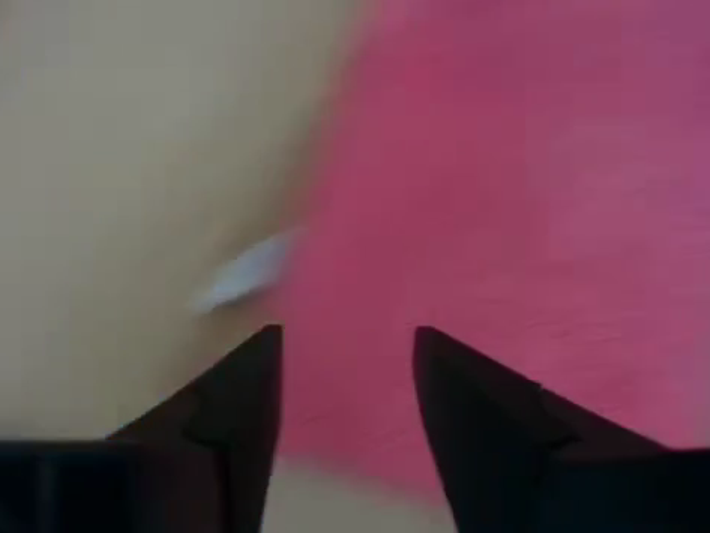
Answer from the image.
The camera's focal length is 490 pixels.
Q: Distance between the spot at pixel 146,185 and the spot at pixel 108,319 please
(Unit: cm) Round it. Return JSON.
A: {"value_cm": 4}
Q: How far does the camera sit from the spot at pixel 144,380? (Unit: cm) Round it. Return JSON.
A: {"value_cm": 15}
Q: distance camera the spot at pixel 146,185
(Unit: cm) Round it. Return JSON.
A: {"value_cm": 15}
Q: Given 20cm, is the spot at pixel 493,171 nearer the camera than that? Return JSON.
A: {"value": true}
